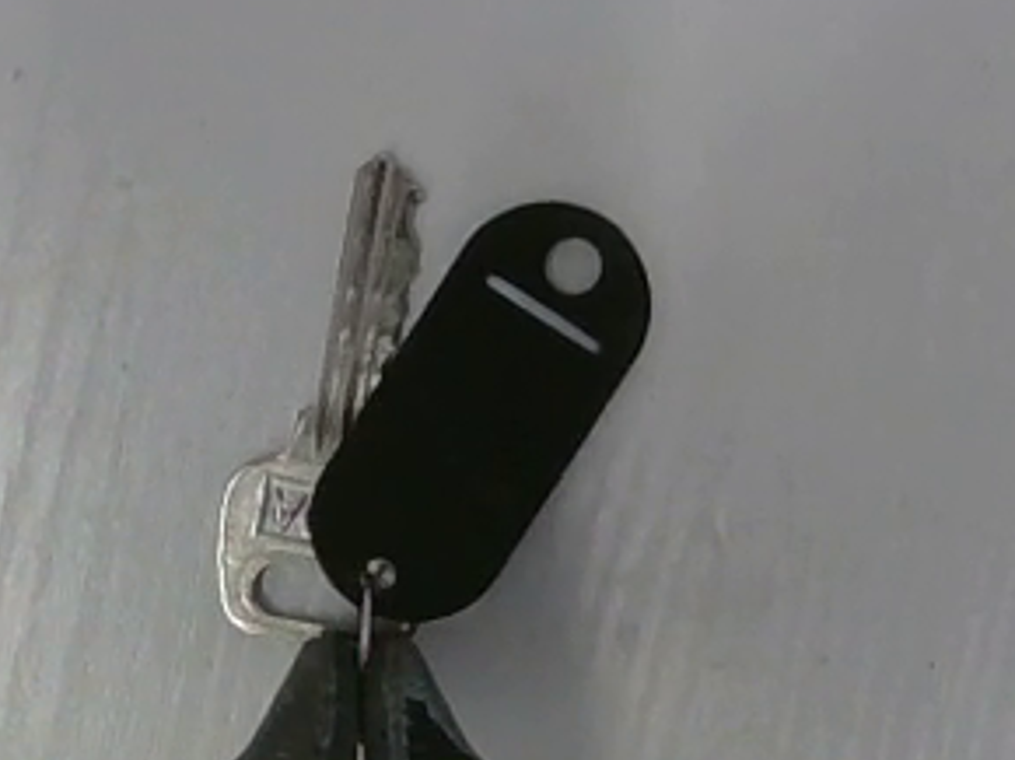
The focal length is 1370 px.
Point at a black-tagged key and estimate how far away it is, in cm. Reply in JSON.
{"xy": [516, 355], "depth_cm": 14.6}
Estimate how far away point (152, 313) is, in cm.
14.8
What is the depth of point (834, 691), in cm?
15.3
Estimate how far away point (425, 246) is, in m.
0.147
